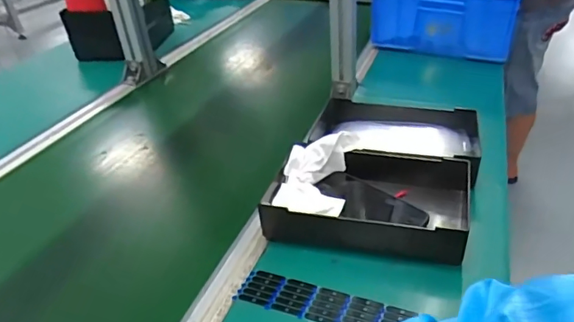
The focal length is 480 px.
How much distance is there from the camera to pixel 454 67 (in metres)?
1.120

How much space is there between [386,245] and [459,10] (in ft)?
2.421

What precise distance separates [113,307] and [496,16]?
0.976 metres

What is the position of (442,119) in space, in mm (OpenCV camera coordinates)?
(265, -70, 784)

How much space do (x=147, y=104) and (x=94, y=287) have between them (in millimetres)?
493

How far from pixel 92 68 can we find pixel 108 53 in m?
0.064

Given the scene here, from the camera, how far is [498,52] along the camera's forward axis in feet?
3.551

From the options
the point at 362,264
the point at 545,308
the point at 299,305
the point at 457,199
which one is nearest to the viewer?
the point at 545,308

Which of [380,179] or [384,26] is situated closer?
[380,179]

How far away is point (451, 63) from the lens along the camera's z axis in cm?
112.2

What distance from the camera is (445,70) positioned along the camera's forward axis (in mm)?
1121

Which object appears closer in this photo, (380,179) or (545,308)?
(545,308)

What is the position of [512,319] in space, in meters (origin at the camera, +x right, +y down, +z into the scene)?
(0.143, 0.100, 0.276)

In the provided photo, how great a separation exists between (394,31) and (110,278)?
811mm

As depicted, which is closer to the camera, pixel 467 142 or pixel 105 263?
pixel 467 142

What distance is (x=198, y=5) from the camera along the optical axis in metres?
1.919

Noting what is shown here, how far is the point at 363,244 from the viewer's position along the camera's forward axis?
22.10 inches

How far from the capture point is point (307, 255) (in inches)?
23.08

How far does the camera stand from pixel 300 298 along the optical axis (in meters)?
0.523

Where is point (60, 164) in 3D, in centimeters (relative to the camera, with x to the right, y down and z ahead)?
(-37.9, 1.1, 91.4)

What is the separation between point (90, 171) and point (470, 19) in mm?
857

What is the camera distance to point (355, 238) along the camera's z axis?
563mm

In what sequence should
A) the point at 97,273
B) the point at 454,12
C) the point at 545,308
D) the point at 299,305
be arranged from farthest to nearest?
1. the point at 454,12
2. the point at 97,273
3. the point at 299,305
4. the point at 545,308
